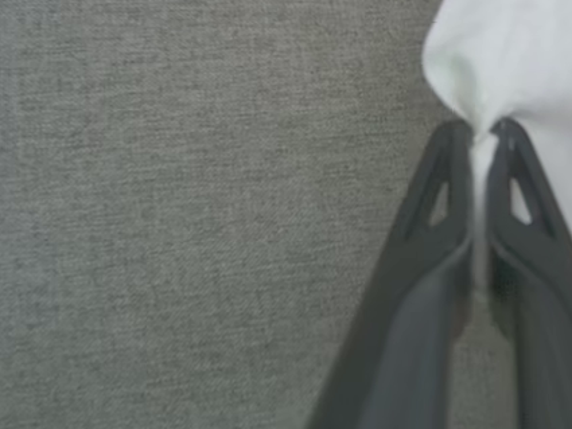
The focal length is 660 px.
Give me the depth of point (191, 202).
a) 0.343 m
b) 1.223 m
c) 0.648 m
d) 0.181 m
d) 0.181 m

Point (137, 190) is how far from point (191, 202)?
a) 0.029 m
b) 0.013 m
b) 0.013 m

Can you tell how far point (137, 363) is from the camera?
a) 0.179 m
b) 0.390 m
a) 0.179 m

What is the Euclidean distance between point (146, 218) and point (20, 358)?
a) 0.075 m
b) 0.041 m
b) 0.041 m

